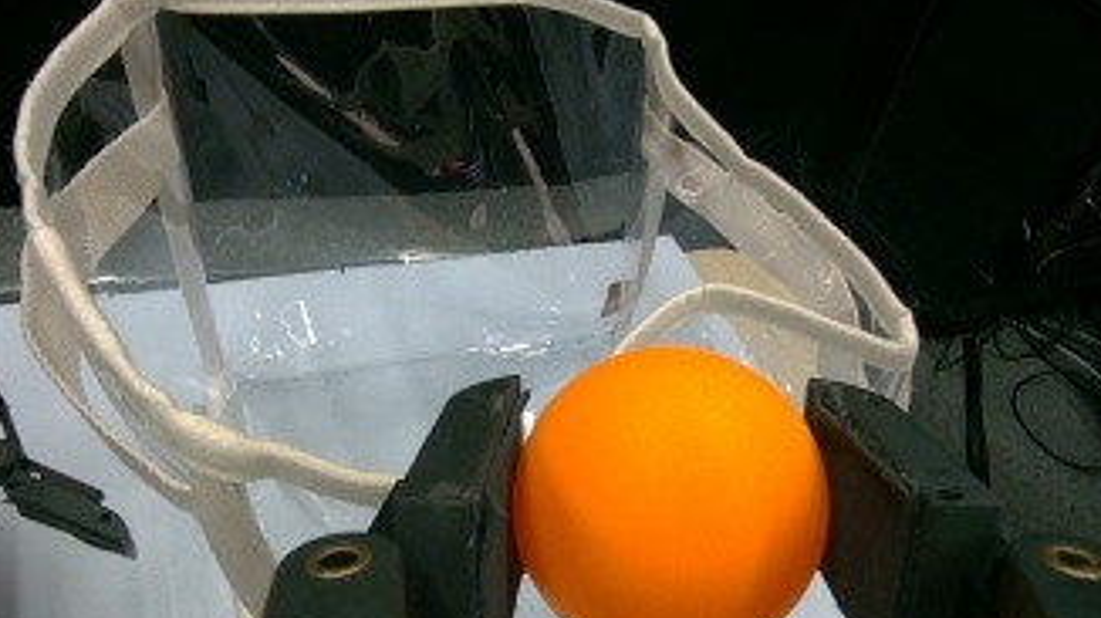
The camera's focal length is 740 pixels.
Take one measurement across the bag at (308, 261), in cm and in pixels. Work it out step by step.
Actual size ~ 22.4 cm
Endpoints: (34, 350), (722, 128)
Size in pixels = sqrt((722 - 34)**2 + (350 - 128)**2) = 723 px
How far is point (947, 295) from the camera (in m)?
1.58
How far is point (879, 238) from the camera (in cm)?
154.5
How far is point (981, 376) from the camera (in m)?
1.56
